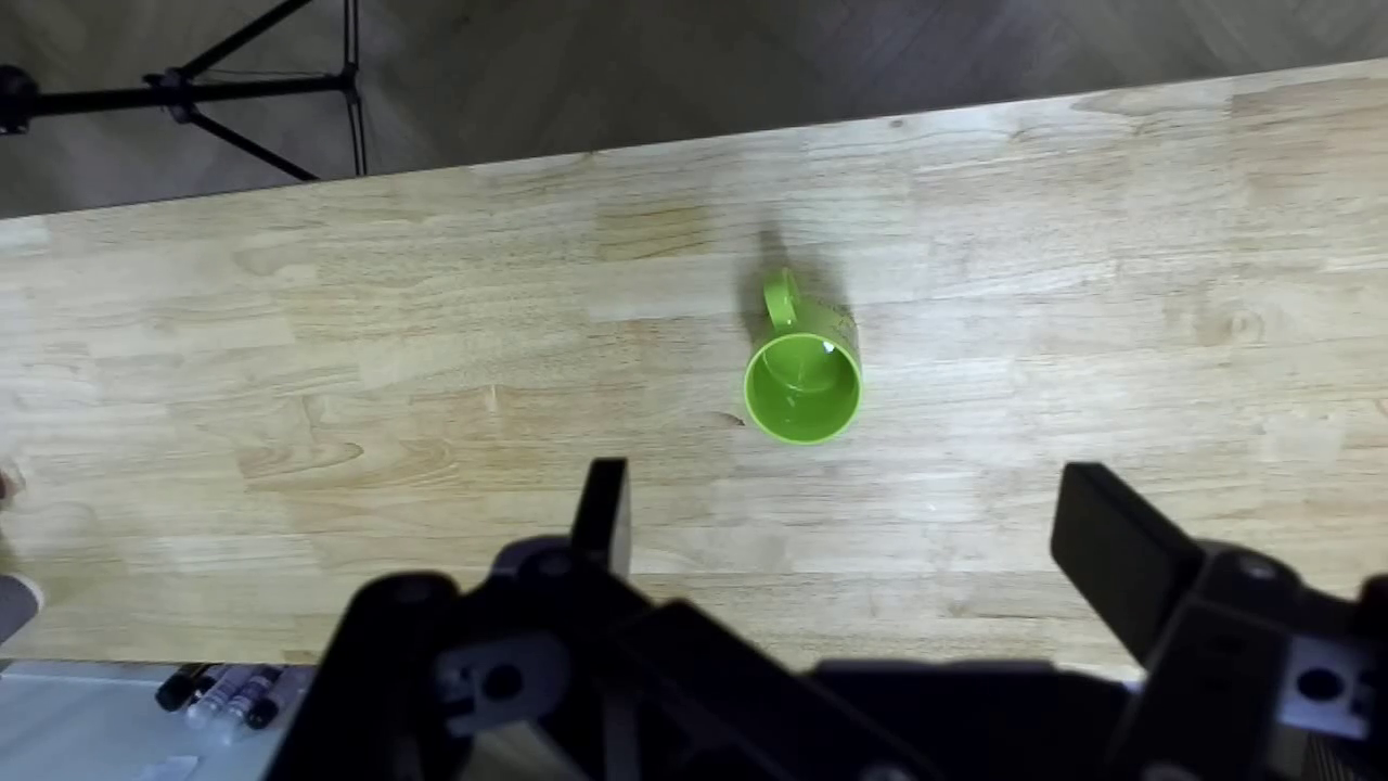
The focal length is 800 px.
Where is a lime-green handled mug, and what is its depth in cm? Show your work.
Location: (802, 383)
Endpoints: (790, 443), (820, 301)
Span in the image = √((820 − 790)² + (443 − 301)²) = 145 px
Physical span ≈ 11.2 cm
Distance from the camera = focal length × physical span ÷ span in the image = 800 × 11.2 ÷ 145 = 61.8 cm
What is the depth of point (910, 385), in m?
0.652
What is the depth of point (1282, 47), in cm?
119.9
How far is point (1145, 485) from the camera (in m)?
0.653
